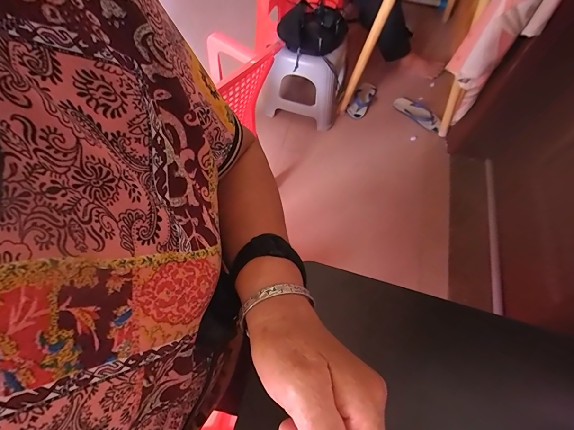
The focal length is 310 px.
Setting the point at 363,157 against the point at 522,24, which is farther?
the point at 363,157

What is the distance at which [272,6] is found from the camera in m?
1.54

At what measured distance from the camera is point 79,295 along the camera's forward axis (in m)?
0.17

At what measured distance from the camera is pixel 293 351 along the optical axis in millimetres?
173

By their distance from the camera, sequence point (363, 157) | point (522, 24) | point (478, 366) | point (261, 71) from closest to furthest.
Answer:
point (478, 366) < point (261, 71) < point (522, 24) < point (363, 157)

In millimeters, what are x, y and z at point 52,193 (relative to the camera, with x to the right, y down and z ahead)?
(-108, -10, 144)

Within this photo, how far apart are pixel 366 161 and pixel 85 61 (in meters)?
1.59

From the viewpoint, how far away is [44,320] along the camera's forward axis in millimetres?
157

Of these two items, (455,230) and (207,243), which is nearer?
(207,243)

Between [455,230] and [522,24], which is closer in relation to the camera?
[522,24]

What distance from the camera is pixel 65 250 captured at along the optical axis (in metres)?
0.16

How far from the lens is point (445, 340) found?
506 mm

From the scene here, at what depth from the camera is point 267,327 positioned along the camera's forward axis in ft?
0.64

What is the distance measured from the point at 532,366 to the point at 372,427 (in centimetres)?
39.8

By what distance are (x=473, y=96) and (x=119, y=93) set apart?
1.23 meters

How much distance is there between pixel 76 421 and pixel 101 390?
0.02 metres

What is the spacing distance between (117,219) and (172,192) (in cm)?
4.2

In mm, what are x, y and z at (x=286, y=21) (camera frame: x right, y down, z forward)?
(-3, -706, 1143)

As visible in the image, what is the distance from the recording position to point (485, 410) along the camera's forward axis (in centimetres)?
45.8

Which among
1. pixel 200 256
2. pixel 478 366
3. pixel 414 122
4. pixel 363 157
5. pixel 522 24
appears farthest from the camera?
pixel 363 157

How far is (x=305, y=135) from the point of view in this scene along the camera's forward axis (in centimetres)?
135.3

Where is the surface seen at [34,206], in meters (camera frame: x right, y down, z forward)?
(-0.117, -0.004, 0.145)

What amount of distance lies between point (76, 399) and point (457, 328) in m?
0.51
